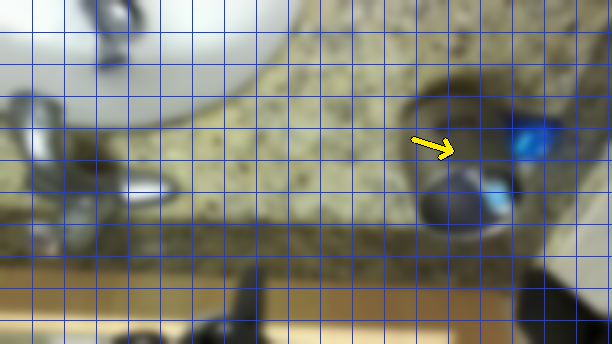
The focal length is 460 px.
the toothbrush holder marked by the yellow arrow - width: 80mm
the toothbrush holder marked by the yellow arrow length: 118mm
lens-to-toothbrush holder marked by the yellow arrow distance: 330mm
